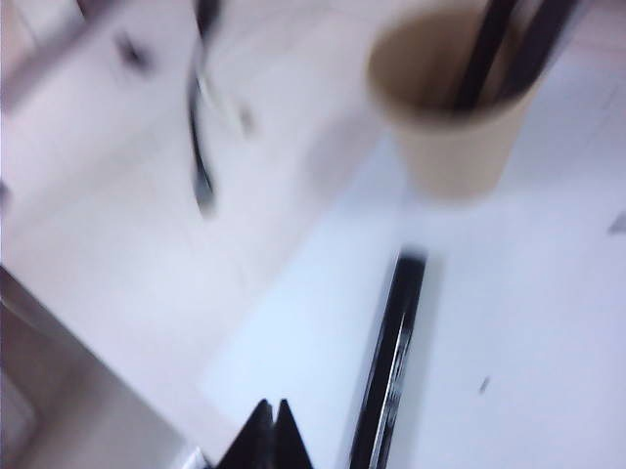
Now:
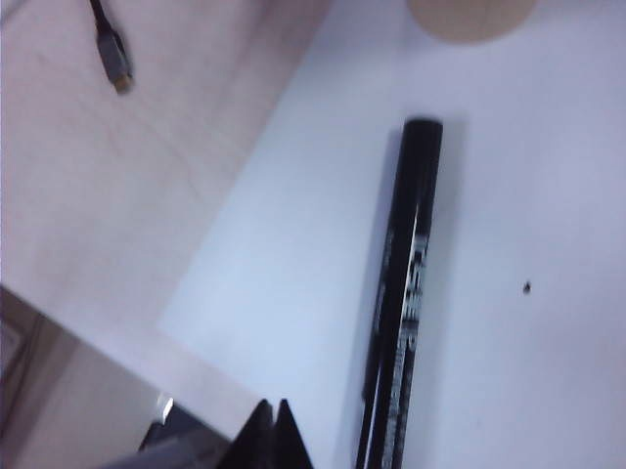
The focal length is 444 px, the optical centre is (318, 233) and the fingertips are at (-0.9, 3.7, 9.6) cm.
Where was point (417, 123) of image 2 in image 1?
[406, 261]
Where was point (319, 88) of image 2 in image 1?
[342, 223]
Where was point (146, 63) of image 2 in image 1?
[227, 199]
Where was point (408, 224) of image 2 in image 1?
[396, 323]
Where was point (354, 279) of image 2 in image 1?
[353, 364]
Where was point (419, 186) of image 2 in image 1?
[406, 296]
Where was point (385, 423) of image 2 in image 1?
[367, 468]
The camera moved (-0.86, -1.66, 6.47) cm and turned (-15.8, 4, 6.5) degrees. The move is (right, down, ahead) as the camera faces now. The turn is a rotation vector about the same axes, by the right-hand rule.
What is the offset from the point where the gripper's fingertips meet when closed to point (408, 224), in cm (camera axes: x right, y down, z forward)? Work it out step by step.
Match in image 1: (396, 323)
Lens distortion: small
With the camera's turn undone = (396, 323) rotated by (15.8, -4, -6.5) degrees = (366, 192)
Parallax in x = 366 − 408 = -42 px
Pixels from centre = 366 − 318 = 48 px
Depth = (focal length × move right − pixels from centre × move ahead) / parallax = (444 × (-0.86) − 48 × 6.47) / (-42) = (-381.84 − 310.56) / (-42) = -692.4 / (-42) = 16.5 cm
Right of the camera = (x − centre x) × depth / focal length = (408 − 318) × 16.5 / 444 = 3.3 cm
Down from the camera = (y − centre y) × depth / focal length = (224 − 233) × 16.5 / 444 = -0.3 cm
Offset = (right, down, depth) − fingertips = (3.3, -0.3, 16.5) − (-0.9, 3.7, 9.6) = (4.2, -4.0, 6.9) cm
Is that point where the fingertips would close? no
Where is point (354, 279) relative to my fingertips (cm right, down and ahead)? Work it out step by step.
Match in image 1: (353, 364)
Lens distortion: small
With the camera's turn undone = (353, 364) rotated by (15.8, -4, -6.5) degrees = (328, 235)
Parallax in y = 235 − 279 = -44 px
Pixels from centre = 235 − 233 = 2 px
Depth = (focal length × move down − pixels from centre × move ahead) / parallax = (444 × (-1.66) − 2 × 6.47) / (-44) = (-737.04 − 12.94) / (-44) = -749.98 / (-44) = 17.0 cm
Right of the camera = (x − centre x) × depth / focal length = (354 − 318) × 17.0 / 444 = 1.4 cm
Down from the camera = (y − centre y) × depth / focal length = (279 − 233) × 17.0 / 444 = 1.8 cm
Offset = (right, down, depth) − fingertips = (1.4, 1.8, 17.0) − (-0.9, 3.7, 9.6) = (2.3, -1.9, 7.4) cm
Is that point where the fingertips would close? no
